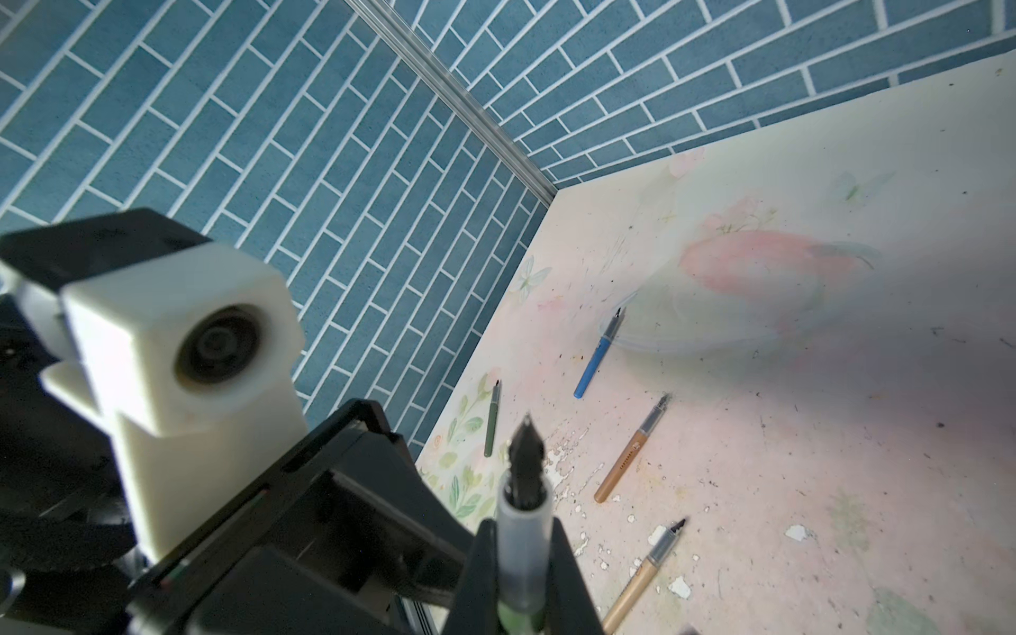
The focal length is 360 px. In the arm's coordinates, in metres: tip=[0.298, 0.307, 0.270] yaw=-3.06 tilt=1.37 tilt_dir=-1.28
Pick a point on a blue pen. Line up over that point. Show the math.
Blue pen: at (619, 316)
Going straight down, the gripper lands at: (513, 537)
Gap right in the image ≈ -0.048 m (measured parallel to the ground, though from here the point appears right of the landing spot)
Gap up in the image ≈ 0.319 m
Image right, in the arm's axes = (cos(yaw), sin(yaw)) = (cos(-3.06), sin(-3.06)) = (-0.997, -0.082)
Image up, in the arm's axes = (-sin(yaw), cos(yaw)) = (0.082, -0.997)
Move = gap right × image right + gap up × image up = -0.048 × (-0.997, -0.082) + 0.319 × (0.082, -0.997) = (0.074, -0.314) m
New position = tip + move = (0.298, 0.307) + (0.074, -0.314) = (0.372, -0.007) m
Length of the move = √(0.074² + (-0.314)²) = 0.323 m
Lined up to begin with (within 0.02 m)? 0.323 ≥ 0.02, so no
